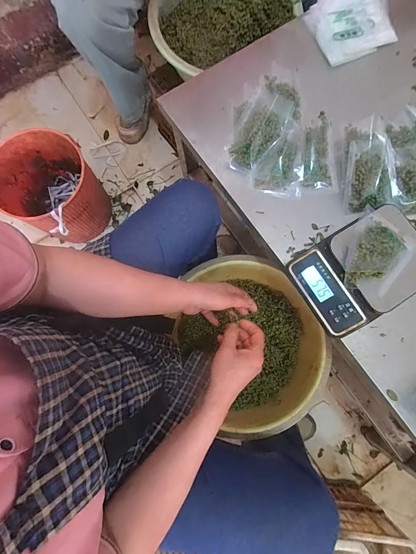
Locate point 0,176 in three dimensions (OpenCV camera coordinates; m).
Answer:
(-0.585, -0.285, 0.805)

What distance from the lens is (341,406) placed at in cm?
89.2

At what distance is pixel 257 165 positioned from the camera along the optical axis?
0.516 meters

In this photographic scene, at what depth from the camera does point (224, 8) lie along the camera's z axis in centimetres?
68.4

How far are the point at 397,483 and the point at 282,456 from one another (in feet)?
2.281

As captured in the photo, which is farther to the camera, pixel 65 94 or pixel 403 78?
pixel 65 94

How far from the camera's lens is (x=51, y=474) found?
0.730 feet

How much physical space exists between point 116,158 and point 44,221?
446mm

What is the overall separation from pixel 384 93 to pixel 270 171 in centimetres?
32.3

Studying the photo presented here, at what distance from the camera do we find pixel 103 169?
104.6cm

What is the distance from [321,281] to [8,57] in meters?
1.377

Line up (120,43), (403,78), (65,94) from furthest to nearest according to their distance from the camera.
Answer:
(65,94), (120,43), (403,78)

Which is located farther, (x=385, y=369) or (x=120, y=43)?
(x=120, y=43)

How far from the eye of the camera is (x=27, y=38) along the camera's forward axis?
103.0 cm

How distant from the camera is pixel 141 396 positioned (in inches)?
16.49

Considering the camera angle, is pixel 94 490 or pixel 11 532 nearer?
pixel 11 532

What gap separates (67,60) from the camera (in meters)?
1.137

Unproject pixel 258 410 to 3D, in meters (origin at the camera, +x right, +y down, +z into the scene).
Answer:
(0.113, 0.295, 0.625)

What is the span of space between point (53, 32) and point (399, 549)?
1.873 metres

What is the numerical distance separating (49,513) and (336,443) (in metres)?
0.909

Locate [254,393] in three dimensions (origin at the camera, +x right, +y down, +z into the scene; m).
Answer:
(0.108, 0.266, 0.649)

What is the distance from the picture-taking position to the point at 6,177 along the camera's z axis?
82.5 centimetres

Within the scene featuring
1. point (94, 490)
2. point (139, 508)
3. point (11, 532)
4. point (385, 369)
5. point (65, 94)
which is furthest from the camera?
point (65, 94)
